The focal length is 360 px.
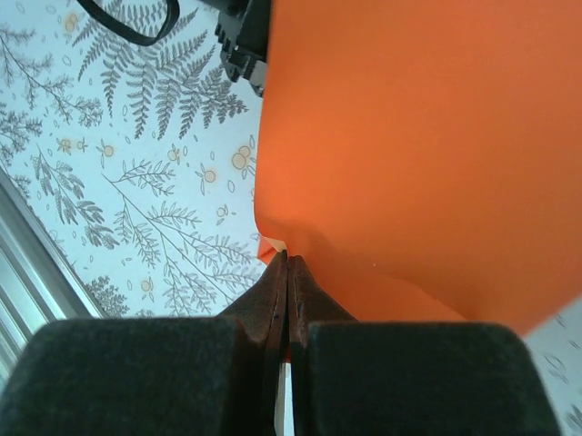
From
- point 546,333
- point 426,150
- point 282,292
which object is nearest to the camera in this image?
point 282,292

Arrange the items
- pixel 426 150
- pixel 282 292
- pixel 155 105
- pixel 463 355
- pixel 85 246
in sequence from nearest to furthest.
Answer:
pixel 463 355
pixel 282 292
pixel 426 150
pixel 155 105
pixel 85 246

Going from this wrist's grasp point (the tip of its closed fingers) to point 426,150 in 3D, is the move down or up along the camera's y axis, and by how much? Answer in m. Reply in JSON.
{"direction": "up", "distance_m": 0.049}

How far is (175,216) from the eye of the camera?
10.17 inches

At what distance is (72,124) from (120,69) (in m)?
0.061

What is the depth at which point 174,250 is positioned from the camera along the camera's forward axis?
0.259 metres

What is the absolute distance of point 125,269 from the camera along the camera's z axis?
27.1 centimetres

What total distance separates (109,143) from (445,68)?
23.9cm

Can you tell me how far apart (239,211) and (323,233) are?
8.8cm

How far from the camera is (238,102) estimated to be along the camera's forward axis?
243 millimetres

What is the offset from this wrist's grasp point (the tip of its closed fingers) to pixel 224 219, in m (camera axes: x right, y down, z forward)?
(-0.046, -0.017, 0.099)

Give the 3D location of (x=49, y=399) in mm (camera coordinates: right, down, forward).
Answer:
(-21, 16, 30)

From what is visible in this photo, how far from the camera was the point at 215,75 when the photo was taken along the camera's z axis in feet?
0.812

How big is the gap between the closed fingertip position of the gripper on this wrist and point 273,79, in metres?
0.078

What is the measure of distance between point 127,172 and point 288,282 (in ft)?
0.679

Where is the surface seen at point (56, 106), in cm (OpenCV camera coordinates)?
(-19.0, -8.9, 28.5)

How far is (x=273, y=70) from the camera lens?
149mm

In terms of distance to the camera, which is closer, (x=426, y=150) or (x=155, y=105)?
(x=426, y=150)

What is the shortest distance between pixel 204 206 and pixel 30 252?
0.168 metres

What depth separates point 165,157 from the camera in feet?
0.852

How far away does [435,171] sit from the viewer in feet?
0.537

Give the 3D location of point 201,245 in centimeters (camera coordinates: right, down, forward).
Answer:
(-6.5, 2.1, 25.3)

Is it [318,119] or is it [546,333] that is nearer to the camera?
[318,119]

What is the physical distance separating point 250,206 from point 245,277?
4.9 cm

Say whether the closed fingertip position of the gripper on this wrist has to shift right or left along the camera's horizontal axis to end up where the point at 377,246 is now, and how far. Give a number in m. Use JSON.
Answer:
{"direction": "right", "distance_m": 0.043}

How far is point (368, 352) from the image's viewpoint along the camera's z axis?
0.033 m

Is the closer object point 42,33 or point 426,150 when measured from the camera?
point 426,150
